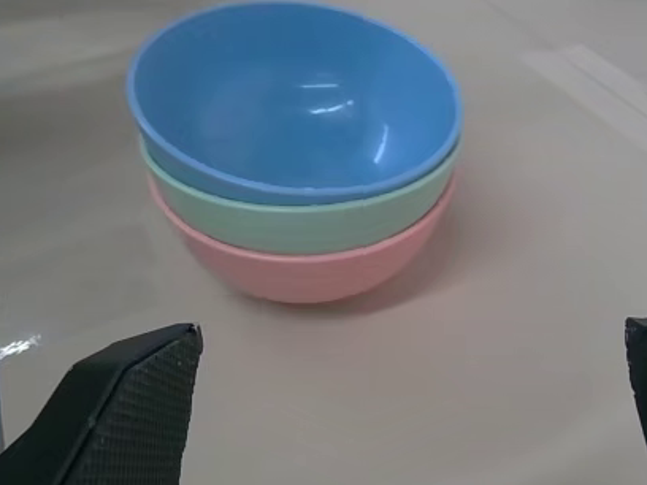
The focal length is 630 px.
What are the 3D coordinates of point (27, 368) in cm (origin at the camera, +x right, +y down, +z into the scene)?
(-12.2, 5.2, 25.7)

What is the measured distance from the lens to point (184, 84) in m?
0.28

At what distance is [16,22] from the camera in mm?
462

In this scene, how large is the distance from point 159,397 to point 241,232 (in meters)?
0.15

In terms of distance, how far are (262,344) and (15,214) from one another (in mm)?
156

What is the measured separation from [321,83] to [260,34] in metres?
0.04

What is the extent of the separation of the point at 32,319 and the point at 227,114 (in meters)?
0.13

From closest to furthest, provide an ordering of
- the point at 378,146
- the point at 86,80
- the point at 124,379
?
the point at 124,379 < the point at 378,146 < the point at 86,80

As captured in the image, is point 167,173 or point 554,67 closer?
point 167,173

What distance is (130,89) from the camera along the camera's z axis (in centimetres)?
24.6

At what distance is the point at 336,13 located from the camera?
0.30 m

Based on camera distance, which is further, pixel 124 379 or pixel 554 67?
pixel 554 67

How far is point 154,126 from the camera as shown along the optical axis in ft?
0.85

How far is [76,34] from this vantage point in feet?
1.48

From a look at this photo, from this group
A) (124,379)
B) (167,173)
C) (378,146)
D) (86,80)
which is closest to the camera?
(124,379)

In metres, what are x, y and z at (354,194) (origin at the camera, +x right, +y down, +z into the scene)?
(0.010, -0.016, 0.213)

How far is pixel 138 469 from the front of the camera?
7.4cm

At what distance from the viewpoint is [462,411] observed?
24.0cm

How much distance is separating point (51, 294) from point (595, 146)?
1.019 ft

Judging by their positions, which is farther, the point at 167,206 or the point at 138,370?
the point at 167,206

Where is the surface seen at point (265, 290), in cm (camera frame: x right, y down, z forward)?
(-2.4, 2.0, 25.3)

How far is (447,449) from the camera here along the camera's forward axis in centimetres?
22.8

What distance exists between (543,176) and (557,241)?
5.3 centimetres
